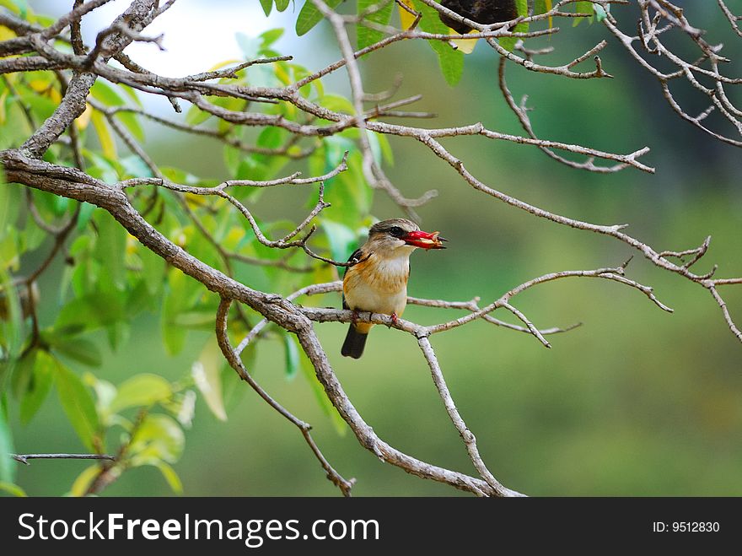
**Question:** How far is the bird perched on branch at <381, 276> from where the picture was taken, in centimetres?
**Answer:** 145.3 centimetres

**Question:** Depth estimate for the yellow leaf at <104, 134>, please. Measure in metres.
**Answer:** 1.406 metres

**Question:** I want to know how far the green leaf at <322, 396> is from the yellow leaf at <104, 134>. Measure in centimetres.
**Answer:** 40.2 centimetres

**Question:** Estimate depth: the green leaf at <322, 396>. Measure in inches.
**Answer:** 50.8 inches

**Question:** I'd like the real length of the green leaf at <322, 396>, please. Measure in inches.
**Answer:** 3.8 inches

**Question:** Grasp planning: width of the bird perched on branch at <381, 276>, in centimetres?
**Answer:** 7.7 centimetres

